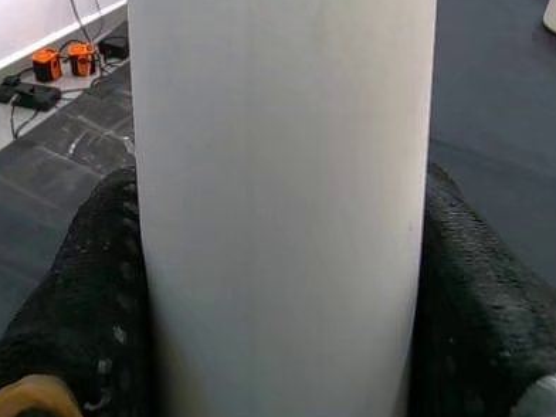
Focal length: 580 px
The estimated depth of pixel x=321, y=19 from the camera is 54mm.
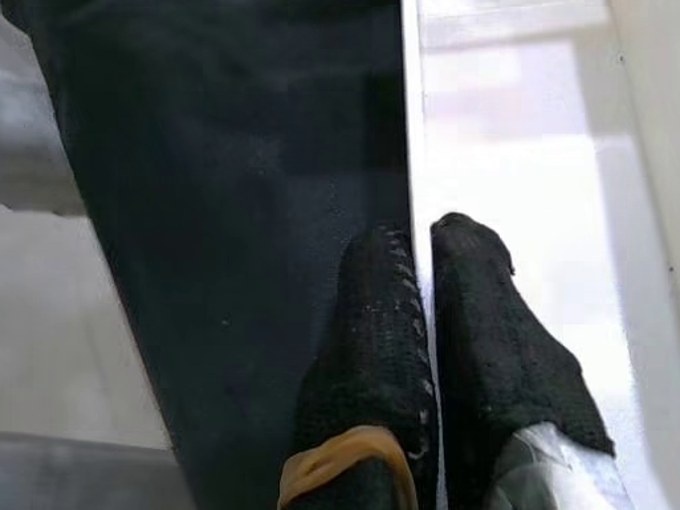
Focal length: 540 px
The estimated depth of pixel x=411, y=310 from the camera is 69mm.
